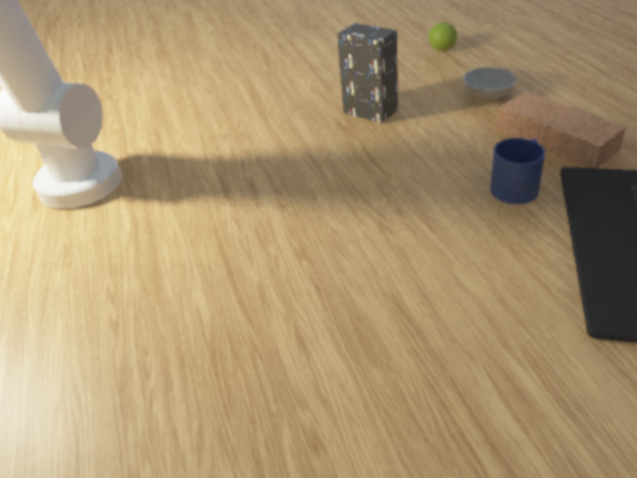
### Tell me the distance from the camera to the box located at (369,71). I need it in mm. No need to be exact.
1067

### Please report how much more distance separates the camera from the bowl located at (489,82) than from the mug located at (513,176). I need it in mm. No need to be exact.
334

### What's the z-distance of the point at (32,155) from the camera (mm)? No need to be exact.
1150

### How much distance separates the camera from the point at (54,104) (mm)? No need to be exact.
898

